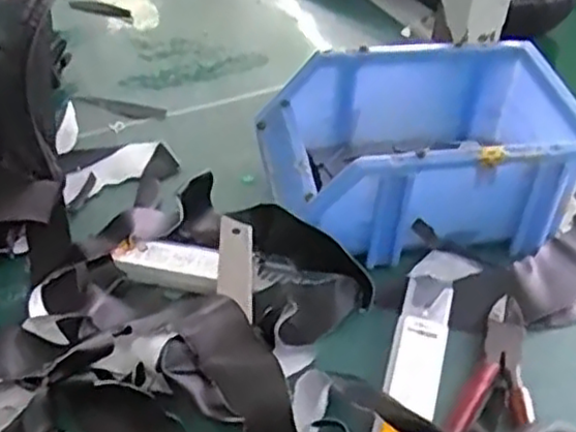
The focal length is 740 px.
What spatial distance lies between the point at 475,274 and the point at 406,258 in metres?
0.039

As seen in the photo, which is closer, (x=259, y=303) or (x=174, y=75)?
(x=259, y=303)

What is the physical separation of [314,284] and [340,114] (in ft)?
0.462

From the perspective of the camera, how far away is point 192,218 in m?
0.437

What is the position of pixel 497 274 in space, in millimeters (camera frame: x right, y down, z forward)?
(116, 32, 407)

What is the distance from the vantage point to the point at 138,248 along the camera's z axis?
16.14 inches

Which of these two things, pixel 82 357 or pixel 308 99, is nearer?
pixel 82 357

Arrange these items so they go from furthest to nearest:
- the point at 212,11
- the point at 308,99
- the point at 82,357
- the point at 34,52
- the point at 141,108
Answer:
the point at 212,11, the point at 141,108, the point at 308,99, the point at 34,52, the point at 82,357

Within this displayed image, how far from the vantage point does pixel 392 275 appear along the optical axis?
419mm

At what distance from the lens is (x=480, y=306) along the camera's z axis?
396 mm

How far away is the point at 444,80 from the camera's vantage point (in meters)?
0.490

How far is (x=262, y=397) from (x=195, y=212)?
5.53 inches

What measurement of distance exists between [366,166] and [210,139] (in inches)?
6.69

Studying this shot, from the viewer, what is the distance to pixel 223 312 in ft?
1.201

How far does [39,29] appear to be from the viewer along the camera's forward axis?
0.423 m

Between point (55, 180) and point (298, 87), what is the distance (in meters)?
0.163

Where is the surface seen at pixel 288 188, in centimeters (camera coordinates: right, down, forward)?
(0.0, -1.6, 41.7)

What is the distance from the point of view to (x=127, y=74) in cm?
58.6

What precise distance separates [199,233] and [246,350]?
0.356ft

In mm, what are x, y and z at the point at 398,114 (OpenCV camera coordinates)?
(75, -69, 499)

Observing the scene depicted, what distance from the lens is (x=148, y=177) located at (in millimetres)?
479

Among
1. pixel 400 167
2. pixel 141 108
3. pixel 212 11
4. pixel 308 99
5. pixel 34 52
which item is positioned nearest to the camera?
pixel 400 167

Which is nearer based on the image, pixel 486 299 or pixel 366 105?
pixel 486 299
